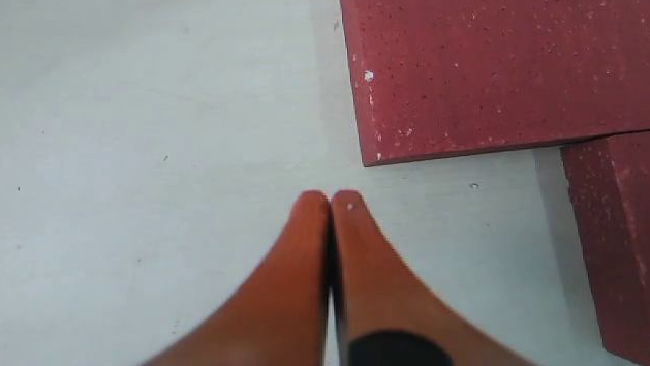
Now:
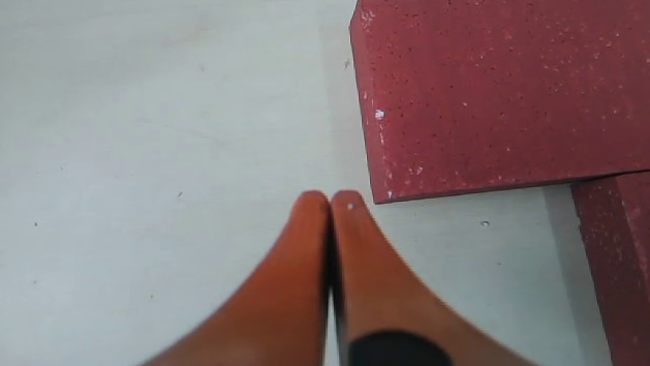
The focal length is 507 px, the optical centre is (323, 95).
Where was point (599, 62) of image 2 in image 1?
[593, 22]
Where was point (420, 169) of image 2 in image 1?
[409, 130]
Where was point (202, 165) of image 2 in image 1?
[187, 129]
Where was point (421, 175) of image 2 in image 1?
[410, 137]
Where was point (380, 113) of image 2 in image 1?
[370, 74]
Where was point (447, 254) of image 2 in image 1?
[436, 217]
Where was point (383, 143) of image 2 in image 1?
[373, 105]
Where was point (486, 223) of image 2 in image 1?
[475, 186]
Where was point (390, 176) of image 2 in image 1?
[379, 138]
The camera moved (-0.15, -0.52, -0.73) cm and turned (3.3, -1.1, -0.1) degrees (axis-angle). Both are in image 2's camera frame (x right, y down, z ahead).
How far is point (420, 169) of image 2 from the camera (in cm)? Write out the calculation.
In image 1: (409, 130)
Lens distortion: small
Corrected for the turn = (409, 130) rotated by (-3.3, 1.1, 0.1) degrees = (419, 160)
Disparity in y = 160 - 169 = -9 px, too small to triangulate
Estimated depth ≈ 27.1 cm
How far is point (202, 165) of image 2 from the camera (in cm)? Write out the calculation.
In image 1: (187, 129)
Lens distortion: small
Corrected for the turn = (187, 129) rotated by (-3.3, 1.1, 0.1) degrees = (197, 158)
Disparity in y = 158 - 165 = -7 px, too small to triangulate
Estimated depth ≈ 31.0 cm
